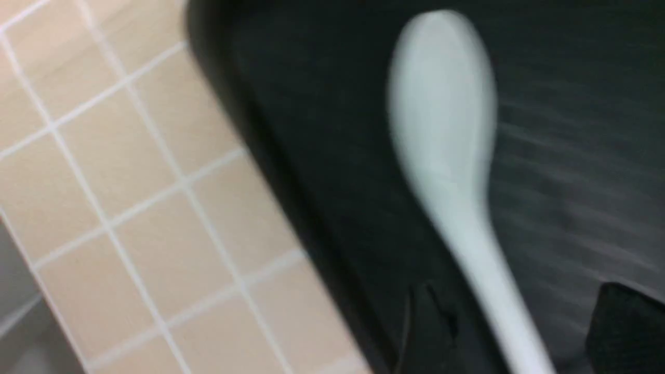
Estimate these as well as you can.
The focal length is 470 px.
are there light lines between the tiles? Yes, pale grid lines.
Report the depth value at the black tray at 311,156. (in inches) About 8.1 inches.
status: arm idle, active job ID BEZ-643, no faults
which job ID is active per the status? The active job ID is BEZ-643.
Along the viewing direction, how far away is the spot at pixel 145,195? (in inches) About 8.3 inches.
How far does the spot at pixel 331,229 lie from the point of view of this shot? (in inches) About 8.1 inches.
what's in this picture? A blurry close-up of a white spoon on a black tray, set on a beige tiled surface with pale grid lines, with dark gripper parts at the bottom edge.
